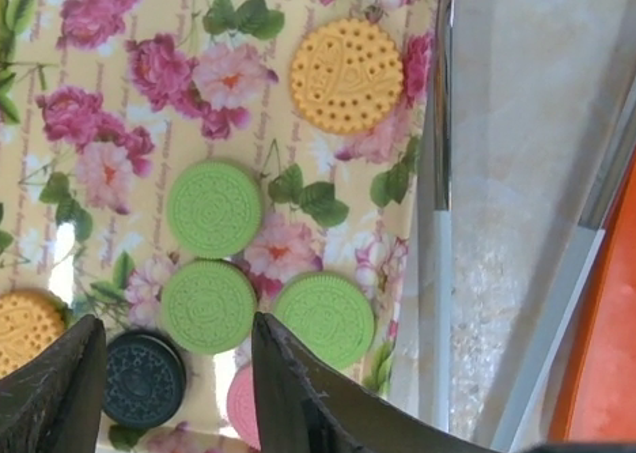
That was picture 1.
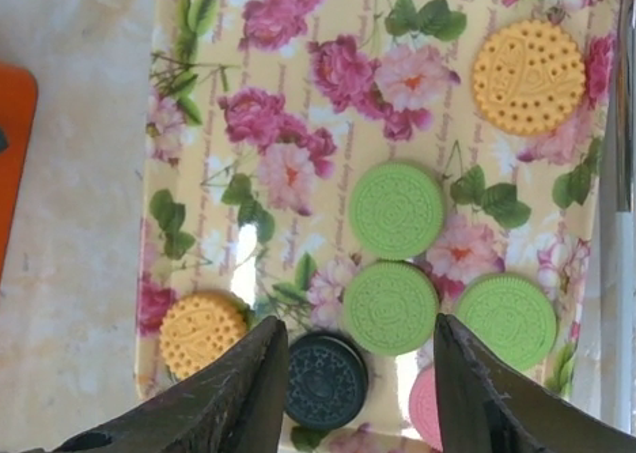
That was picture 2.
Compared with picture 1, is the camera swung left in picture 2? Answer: Yes.
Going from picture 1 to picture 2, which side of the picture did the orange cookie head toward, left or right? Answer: Right.
